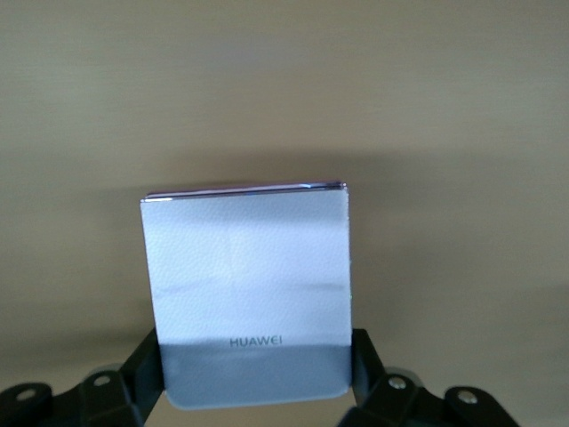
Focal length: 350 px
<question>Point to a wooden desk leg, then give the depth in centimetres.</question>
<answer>I'd need a view that shows the wooden desk leg, and this one doesn't.</answer>
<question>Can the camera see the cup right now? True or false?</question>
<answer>false</answer>
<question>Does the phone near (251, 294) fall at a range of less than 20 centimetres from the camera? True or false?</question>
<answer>true</answer>
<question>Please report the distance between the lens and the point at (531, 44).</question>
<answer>The depth is 18.2 centimetres.</answer>
